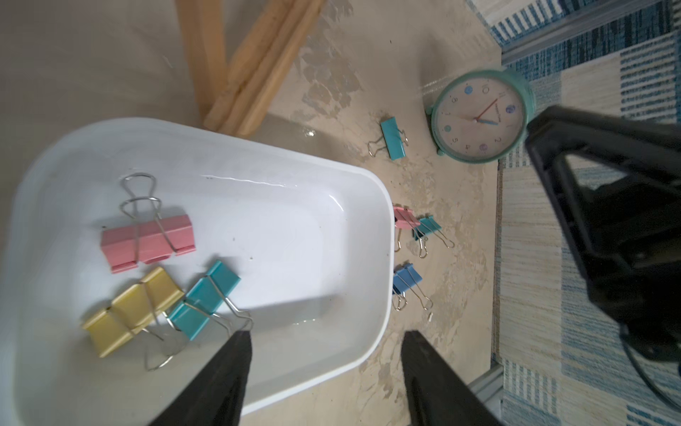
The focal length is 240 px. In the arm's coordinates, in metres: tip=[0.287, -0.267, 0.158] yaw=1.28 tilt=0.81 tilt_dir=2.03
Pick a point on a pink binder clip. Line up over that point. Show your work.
Pink binder clip: at (147, 239)
Going straight down, the gripper lands at: (236, 280)
Gap right in the picture: about -0.057 m
Gap up in the picture: about 0.034 m
Picture right, in the arm's axes = (cos(yaw), sin(yaw)) = (cos(1.28), sin(1.28)) = (0.287, 0.958)
Picture up, in the arm's axes = (-sin(yaw), cos(yaw)) = (-0.958, 0.287)
Move = gap right * picture right + gap up * picture up = -0.057 * (0.287, 0.958) + 0.034 * (-0.958, 0.287) = (-0.049, -0.045) m
Target = tip + move = (0.287, -0.267) + (-0.049, -0.045) = (0.238, -0.312) m
Distance to move = sqrt((-0.049)^2 + (-0.045)^2) = 0.067 m
Lined up before the move (within 0.02 m)? 0.067 >= 0.02, so no
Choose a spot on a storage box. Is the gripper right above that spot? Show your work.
Storage box: at (280, 206)
Going straight down, the gripper lands at: (236, 280)
Gap right in the picture: about 0.043 m
Gap up in the picture: about 0.058 m
Picture right, in the arm's axes = (cos(yaw), sin(yaw)) = (cos(1.28), sin(1.28)) = (0.287, 0.958)
Picture up, in the arm's axes = (-sin(yaw), cos(yaw)) = (-0.958, 0.287)
Move = gap right * picture right + gap up * picture up = 0.043 * (0.287, 0.958) + 0.058 * (-0.958, 0.287) = (-0.043, 0.058) m
Target = tip + move = (0.287, -0.267) + (-0.043, 0.058) = (0.244, -0.209) m
Distance to move = sqrt((-0.043)^2 + 0.058^2) = 0.072 m
Lined up (within 0.02 m)? 0.072 >= 0.02, so no
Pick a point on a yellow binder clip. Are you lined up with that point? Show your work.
Yellow binder clip: at (130, 312)
Going straight down, the gripper lands at: (236, 280)
Gap right in the picture: about -0.065 m
Gap up in the picture: about -0.010 m
Picture right, in the arm's axes = (cos(yaw), sin(yaw)) = (cos(1.28), sin(1.28)) = (0.287, 0.958)
Picture up, in the arm's axes = (-sin(yaw), cos(yaw)) = (-0.958, 0.287)
Move = gap right * picture right + gap up * picture up = -0.065 * (0.287, 0.958) + (-0.010) * (-0.958, 0.287) = (-0.009, -0.065) m
Target = tip + move = (0.287, -0.267) + (-0.009, -0.065) = (0.278, -0.332) m
Distance to move = sqrt((-0.009)^2 + (-0.065)^2) = 0.066 m
Lined up (within 0.02 m)? 0.066 >= 0.02, so no
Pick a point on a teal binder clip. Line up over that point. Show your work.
Teal binder clip: at (204, 299)
Going straight down, the gripper lands at: (236, 280)
Gap right in the picture: about -0.022 m
Gap up in the picture: about -0.011 m
Picture right, in the arm's axes = (cos(yaw), sin(yaw)) = (cos(1.28), sin(1.28)) = (0.287, 0.958)
Picture up, in the arm's axes = (-sin(yaw), cos(yaw)) = (-0.958, 0.287)
Move = gap right * picture right + gap up * picture up = -0.022 * (0.287, 0.958) + (-0.011) * (-0.958, 0.287) = (0.004, -0.024) m
Target = tip + move = (0.287, -0.267) + (0.004, -0.024) = (0.291, -0.291) m
Distance to move = sqrt(0.004^2 + (-0.024)^2) = 0.024 m
Lined up before the move (within 0.02 m)? 0.024 >= 0.02, so no
